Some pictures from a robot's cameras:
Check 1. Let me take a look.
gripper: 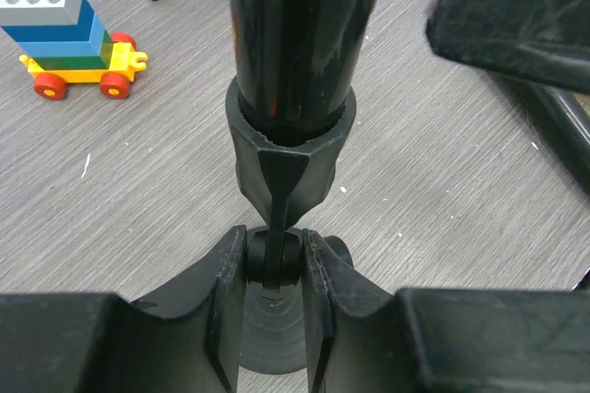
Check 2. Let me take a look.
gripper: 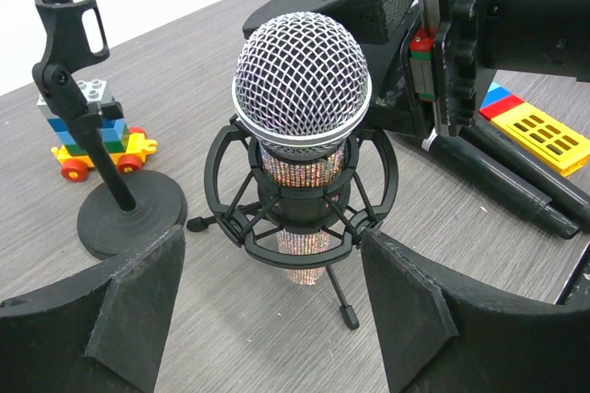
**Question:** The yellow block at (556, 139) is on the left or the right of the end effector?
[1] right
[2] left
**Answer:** [1]

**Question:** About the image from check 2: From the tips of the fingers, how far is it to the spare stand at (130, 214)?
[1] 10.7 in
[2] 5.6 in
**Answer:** [1]

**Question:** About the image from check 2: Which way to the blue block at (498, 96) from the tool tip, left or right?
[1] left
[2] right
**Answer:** [2]

